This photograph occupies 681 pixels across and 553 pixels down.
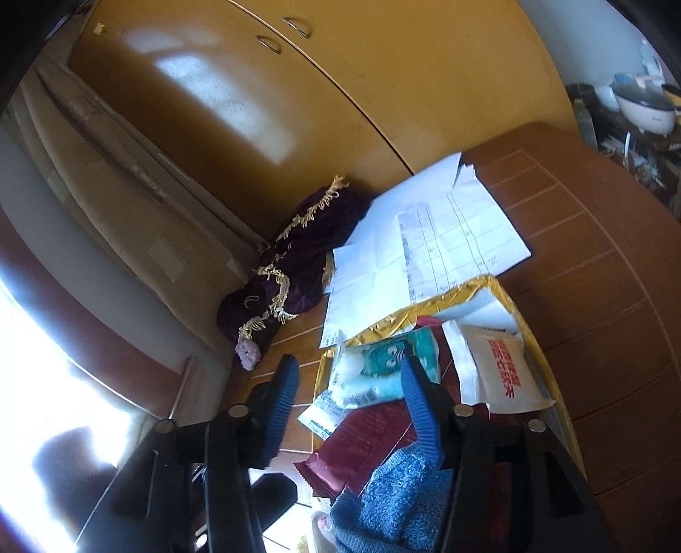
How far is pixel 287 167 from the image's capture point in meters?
0.52

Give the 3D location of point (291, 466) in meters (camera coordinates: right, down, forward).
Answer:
(-0.067, 0.208, 0.257)

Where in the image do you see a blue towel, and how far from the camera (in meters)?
[400, 502], 0.080 meters

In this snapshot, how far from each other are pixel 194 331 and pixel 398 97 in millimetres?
595

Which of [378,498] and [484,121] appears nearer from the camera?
[378,498]

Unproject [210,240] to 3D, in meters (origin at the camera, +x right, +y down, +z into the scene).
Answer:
(-0.309, -0.117, 0.527)

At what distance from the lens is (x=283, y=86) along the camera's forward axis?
1.244ft

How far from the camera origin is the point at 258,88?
38.2 centimetres

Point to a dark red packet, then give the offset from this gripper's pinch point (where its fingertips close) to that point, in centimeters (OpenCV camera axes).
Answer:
(366, 443), offset (1.1, 5.9, 1.7)

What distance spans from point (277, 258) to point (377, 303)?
267 mm

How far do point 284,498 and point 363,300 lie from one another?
0.30 meters

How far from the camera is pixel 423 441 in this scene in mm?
77

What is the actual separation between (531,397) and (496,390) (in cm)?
2.9

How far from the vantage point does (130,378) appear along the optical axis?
0.35 m

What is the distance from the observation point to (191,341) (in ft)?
1.65

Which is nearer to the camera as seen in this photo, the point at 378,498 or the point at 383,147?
the point at 378,498

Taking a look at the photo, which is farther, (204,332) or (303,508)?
(204,332)

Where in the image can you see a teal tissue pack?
[383,366]

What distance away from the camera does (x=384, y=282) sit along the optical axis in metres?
0.35

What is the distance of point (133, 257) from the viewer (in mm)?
362

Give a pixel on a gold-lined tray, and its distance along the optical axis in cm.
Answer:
(426, 306), 22.9 cm
